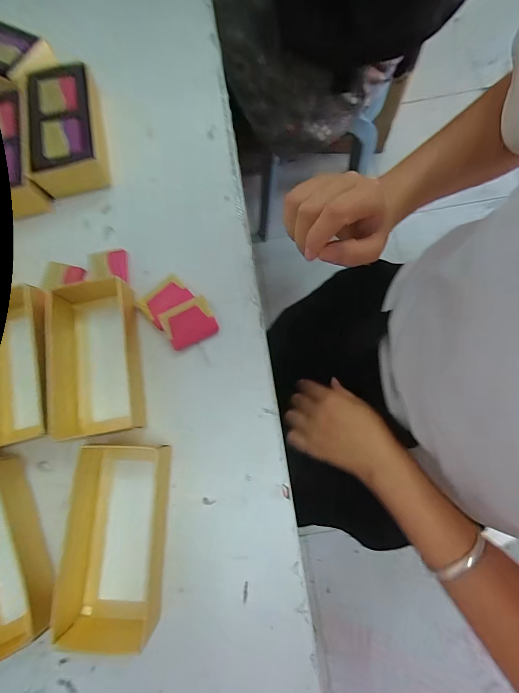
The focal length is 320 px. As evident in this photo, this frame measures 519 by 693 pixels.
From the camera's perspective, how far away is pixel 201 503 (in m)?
0.233

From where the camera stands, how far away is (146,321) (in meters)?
0.264

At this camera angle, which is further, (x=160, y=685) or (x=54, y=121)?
(x=54, y=121)

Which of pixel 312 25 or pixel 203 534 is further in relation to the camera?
pixel 312 25

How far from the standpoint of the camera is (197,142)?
1.020 feet

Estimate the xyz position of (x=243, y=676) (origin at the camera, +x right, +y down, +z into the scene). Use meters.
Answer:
(-0.010, 0.213, 0.207)

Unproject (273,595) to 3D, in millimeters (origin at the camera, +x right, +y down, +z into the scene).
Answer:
(9, 168, 217)

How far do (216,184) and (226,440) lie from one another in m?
0.228

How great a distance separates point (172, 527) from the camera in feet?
0.761

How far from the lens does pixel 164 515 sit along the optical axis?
9.25 inches

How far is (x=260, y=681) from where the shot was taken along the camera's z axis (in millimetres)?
206

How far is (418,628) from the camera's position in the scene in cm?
82.4

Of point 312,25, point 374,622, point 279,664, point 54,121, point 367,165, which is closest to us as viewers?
point 279,664

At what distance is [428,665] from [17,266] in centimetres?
119.5

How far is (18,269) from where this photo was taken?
28.8 cm

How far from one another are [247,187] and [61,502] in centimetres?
112.3

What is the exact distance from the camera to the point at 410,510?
28.2 centimetres

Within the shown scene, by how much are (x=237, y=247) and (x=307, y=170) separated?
992 millimetres

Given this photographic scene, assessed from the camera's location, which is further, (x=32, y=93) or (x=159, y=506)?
(x=32, y=93)

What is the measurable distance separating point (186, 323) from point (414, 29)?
1.956ft

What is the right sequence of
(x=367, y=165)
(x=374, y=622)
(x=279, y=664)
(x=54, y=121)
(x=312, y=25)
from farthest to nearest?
(x=367, y=165) → (x=374, y=622) → (x=312, y=25) → (x=54, y=121) → (x=279, y=664)

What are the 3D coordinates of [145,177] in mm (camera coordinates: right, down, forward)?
(-107, -158, 301)
